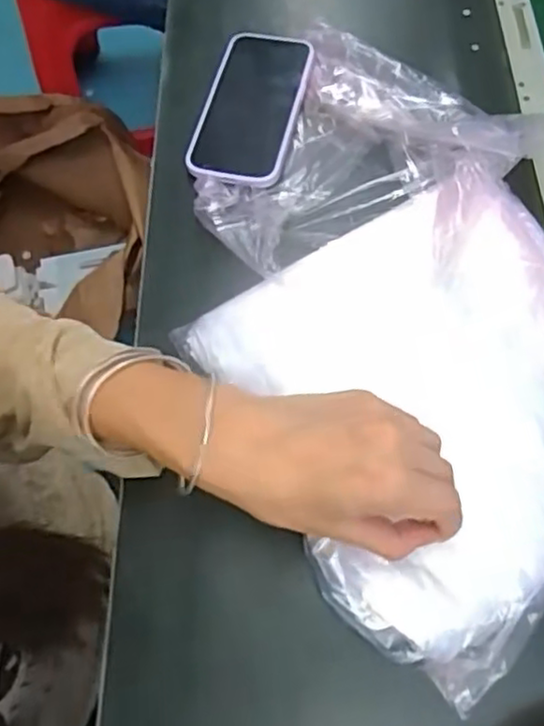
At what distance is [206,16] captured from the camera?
581 millimetres

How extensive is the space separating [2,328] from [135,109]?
1322 mm

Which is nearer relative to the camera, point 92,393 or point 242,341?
point 92,393

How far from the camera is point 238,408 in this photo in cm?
34.6

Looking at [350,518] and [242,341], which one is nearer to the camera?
[350,518]

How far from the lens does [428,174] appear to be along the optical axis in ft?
1.53

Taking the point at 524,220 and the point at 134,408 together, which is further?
the point at 524,220

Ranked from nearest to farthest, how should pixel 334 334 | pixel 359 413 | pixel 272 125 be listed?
pixel 359 413 < pixel 334 334 < pixel 272 125

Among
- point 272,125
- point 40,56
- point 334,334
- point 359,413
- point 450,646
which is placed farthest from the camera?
point 40,56

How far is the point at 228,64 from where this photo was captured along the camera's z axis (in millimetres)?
536

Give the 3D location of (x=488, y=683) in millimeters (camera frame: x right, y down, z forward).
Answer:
(121, 171, 385)

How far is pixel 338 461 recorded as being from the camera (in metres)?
0.32

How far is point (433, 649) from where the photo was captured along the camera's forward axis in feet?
1.25

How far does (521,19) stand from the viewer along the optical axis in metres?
0.54

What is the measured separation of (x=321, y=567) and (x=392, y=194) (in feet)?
0.85

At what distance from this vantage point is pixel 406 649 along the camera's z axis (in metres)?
0.39

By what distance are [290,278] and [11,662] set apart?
264 mm

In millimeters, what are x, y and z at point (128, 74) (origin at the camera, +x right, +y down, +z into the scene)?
(-328, -674, 1501)

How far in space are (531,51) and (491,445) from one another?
0.36m

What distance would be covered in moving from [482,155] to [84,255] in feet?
3.13

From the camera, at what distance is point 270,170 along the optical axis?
1.639ft

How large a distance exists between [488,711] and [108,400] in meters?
0.27

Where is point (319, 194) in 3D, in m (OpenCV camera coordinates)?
(0.038, -0.132, 0.498)
